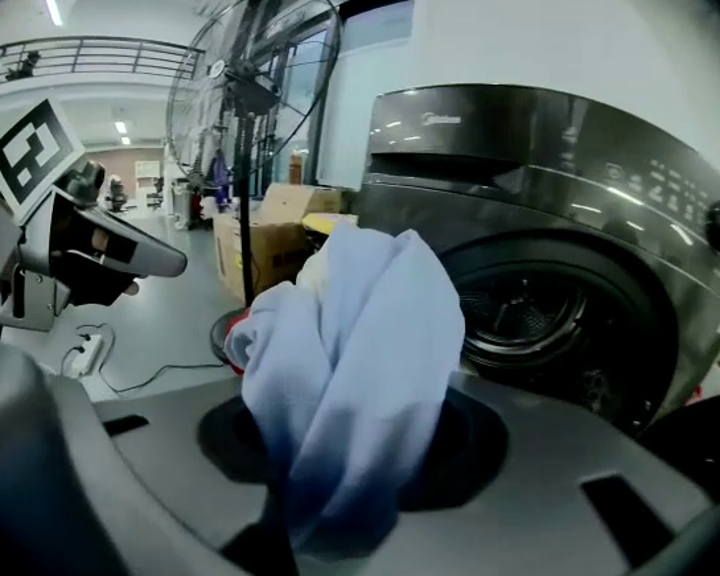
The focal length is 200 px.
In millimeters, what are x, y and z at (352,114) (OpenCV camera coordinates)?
(-58, -1353, 1225)

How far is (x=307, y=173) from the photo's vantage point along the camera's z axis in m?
1.57

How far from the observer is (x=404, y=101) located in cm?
18.3

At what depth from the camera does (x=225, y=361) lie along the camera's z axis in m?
0.71

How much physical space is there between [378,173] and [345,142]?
1.51 metres

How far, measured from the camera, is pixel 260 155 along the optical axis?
1861mm

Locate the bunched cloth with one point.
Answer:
[350, 371]

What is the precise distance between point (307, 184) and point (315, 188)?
60.9cm

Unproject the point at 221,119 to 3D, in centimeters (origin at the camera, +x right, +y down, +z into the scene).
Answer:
(-198.3, -233.9, 188.3)

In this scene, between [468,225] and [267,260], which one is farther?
[267,260]

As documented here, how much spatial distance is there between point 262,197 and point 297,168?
39.7cm

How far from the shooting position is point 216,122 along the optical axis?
189.3 centimetres

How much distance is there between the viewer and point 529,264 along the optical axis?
0.17m

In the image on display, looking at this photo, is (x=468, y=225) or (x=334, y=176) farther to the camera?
(x=334, y=176)

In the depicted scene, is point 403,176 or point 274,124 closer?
point 403,176

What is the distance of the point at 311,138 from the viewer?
4.711 feet

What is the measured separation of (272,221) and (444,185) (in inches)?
41.48

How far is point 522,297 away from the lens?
0.56m
